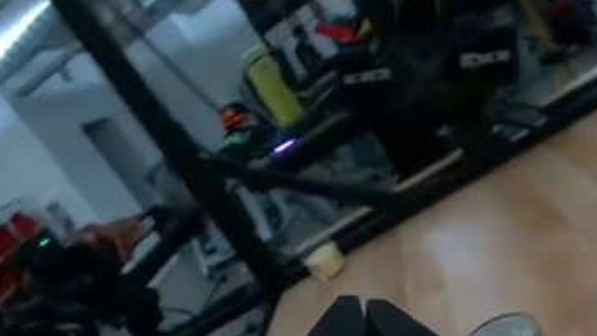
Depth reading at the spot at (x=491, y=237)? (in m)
around 0.57 m
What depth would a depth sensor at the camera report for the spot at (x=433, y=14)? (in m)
around 0.59 m
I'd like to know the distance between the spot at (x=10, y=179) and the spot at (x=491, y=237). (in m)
around 5.24 m
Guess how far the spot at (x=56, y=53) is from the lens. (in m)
around 5.00 m
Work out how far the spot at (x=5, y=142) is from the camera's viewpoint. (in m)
around 5.03 m
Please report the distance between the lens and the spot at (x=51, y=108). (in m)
around 5.17 m
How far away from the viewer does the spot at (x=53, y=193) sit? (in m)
around 5.08 m
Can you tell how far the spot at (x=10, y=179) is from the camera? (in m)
around 5.00 m
